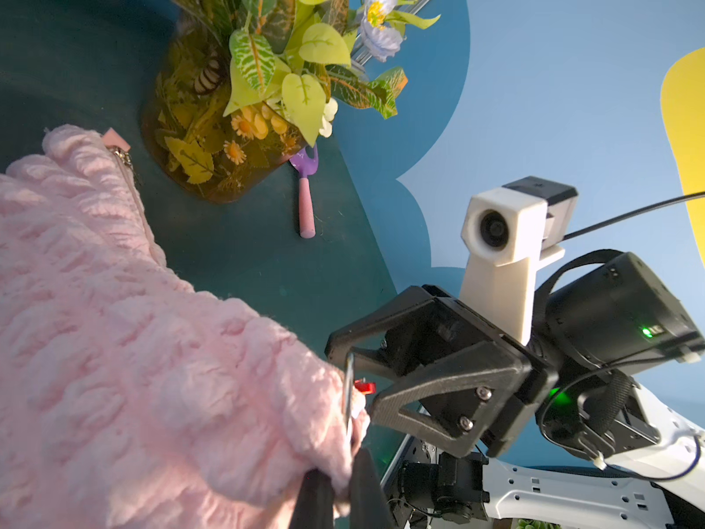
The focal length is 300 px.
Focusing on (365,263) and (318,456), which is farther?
(365,263)

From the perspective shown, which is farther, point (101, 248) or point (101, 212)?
point (101, 212)

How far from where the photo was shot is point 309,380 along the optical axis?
0.291 ft

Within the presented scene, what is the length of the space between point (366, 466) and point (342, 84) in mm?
315

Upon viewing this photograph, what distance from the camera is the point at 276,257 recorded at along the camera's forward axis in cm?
43.3

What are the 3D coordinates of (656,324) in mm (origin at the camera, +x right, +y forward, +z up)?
(176, 172, -33)

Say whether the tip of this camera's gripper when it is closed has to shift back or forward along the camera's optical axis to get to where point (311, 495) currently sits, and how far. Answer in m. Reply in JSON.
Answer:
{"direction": "back", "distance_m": 0.024}

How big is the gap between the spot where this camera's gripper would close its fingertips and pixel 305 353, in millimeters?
32

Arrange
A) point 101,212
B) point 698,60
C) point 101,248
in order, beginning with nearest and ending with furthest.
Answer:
point 101,248 → point 101,212 → point 698,60

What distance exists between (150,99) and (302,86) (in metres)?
0.211

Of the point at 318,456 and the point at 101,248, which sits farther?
the point at 101,248

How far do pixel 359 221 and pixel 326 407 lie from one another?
57.3 centimetres

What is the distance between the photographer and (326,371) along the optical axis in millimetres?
93

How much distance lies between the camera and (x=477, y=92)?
0.565 metres

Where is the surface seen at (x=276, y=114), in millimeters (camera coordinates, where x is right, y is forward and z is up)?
(-72, 285, 131)

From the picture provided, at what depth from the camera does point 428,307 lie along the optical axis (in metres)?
0.194

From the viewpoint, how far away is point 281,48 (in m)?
0.241

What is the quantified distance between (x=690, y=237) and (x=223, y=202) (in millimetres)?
690

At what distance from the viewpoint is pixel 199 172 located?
34.3cm

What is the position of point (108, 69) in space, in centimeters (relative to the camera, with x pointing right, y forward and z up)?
(-26.5, 32.7, 19.8)

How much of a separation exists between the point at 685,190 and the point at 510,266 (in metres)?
0.512

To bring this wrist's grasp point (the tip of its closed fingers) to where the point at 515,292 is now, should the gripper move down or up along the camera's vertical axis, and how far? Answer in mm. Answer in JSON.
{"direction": "up", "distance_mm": 41}

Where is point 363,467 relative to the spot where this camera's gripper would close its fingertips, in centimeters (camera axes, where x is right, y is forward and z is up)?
(0.5, -1.4, 0.4)

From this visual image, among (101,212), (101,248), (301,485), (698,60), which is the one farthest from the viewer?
(698,60)

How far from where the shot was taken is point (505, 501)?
1.261 feet

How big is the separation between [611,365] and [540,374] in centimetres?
6.9

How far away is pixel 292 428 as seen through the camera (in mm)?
80
